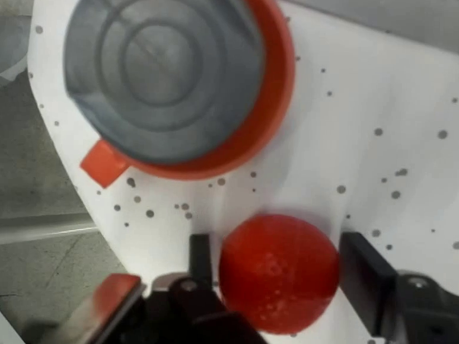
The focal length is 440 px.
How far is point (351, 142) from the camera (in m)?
0.157
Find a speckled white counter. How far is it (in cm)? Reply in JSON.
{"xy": [420, 193], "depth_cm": 15.9}
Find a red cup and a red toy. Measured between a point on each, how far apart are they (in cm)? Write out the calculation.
Red cup: at (280, 86), depth ≈ 11.4 cm
Red toy: at (277, 288), depth ≈ 14.4 cm
Offset in the image plane ≈ 5.8 cm
Depth offset = 14.4 - 11.4 = 3.0 cm
Straight-line distance = √(offset in the image plane² + depth offset²) = √(5.8² + 3.0²) = 6.5 cm
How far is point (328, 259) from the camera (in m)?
0.151
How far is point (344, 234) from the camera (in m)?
0.165
